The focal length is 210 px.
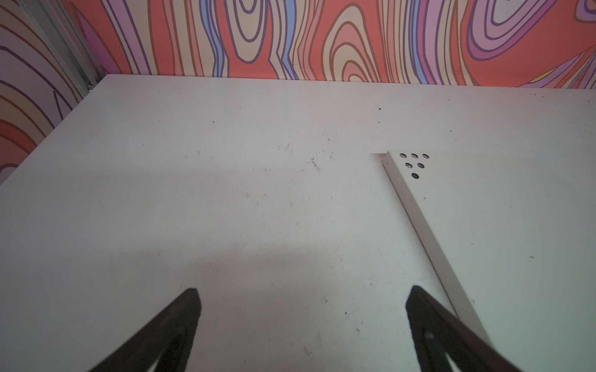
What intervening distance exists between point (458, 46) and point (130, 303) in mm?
621

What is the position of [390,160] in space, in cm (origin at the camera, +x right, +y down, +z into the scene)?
(10.6, -2.4, 24.5)

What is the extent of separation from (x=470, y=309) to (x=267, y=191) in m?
0.19

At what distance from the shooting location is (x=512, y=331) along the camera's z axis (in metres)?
0.15

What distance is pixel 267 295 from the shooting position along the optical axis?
15.8cm

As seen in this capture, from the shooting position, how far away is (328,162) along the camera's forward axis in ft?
0.84

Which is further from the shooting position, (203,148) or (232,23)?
(232,23)

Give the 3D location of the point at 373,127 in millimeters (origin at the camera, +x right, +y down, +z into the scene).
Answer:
(110, -78, 312)

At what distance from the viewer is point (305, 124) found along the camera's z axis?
302 millimetres

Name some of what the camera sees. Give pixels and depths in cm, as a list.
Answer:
- back wall [322, 39]: 38.2 cm
- folder [516, 241]: 19.4 cm

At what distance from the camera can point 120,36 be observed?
0.34m

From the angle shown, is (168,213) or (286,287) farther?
(168,213)

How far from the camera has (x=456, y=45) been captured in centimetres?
42.0

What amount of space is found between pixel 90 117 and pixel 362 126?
0.37 meters

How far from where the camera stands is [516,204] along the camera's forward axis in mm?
226

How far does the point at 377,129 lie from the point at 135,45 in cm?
41.8

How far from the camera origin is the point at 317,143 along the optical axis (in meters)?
0.28

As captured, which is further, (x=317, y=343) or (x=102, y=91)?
(x=102, y=91)
